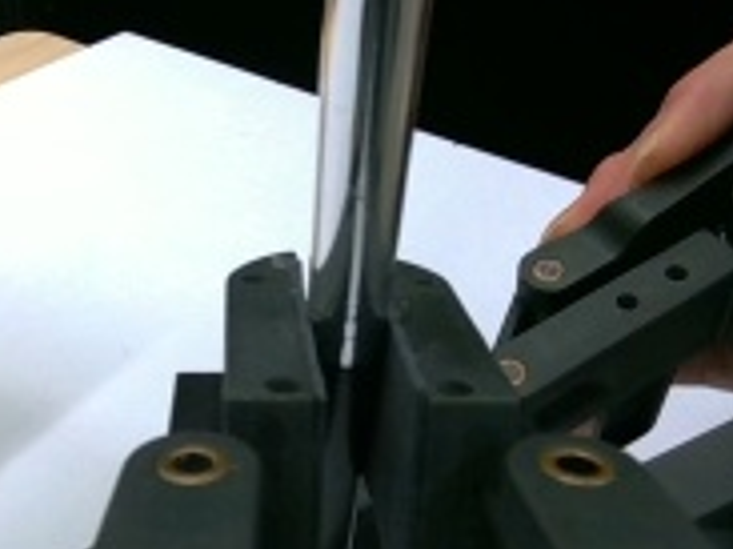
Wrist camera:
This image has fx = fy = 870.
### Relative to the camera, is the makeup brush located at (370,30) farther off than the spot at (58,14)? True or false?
false

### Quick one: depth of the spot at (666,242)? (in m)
Estimated at 0.152 m.

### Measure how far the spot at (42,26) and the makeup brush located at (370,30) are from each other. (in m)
Best guess: 1.447 m.

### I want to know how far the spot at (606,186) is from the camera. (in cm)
15.8 cm.

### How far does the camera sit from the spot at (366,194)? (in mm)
Estimated at 80 mm.

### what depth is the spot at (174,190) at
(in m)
Estimated at 0.429 m.

